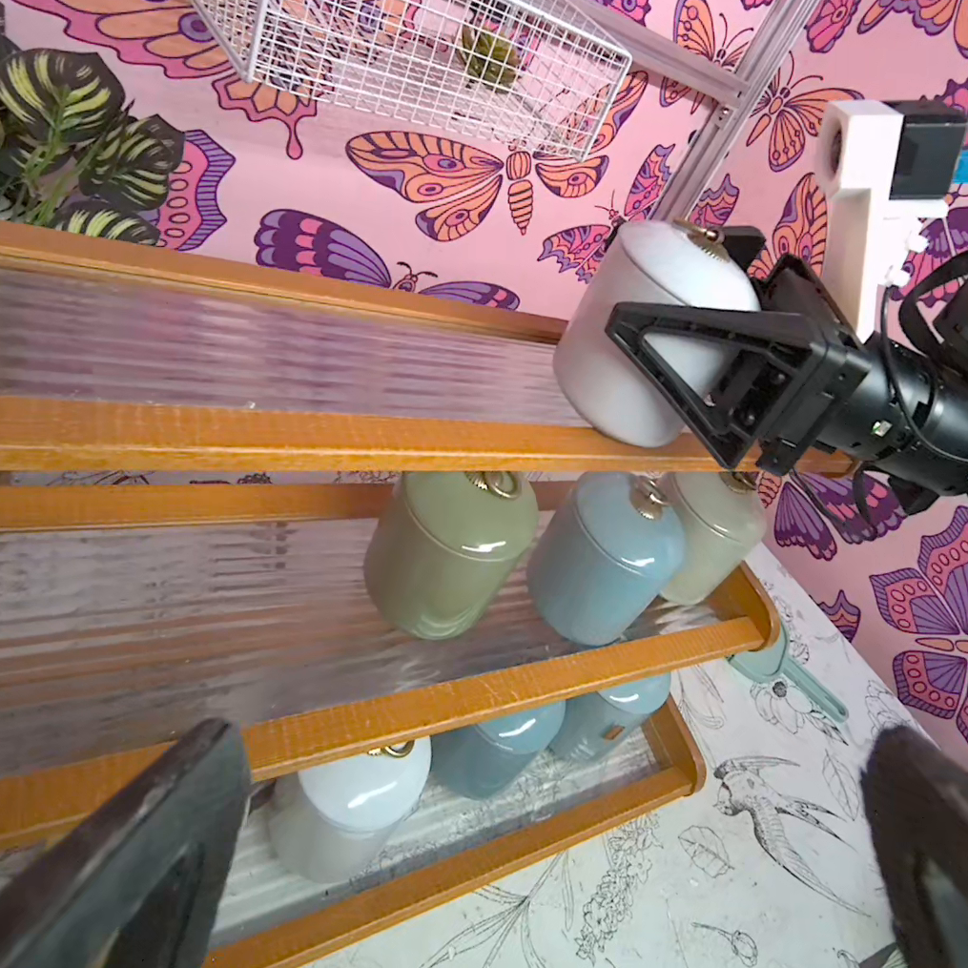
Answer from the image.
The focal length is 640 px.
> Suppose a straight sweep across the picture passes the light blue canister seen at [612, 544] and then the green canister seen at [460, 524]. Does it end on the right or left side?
Left.
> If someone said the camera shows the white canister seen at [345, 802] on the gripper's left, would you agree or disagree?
Agree.
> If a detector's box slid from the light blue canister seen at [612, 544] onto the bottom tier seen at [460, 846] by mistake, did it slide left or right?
Left.
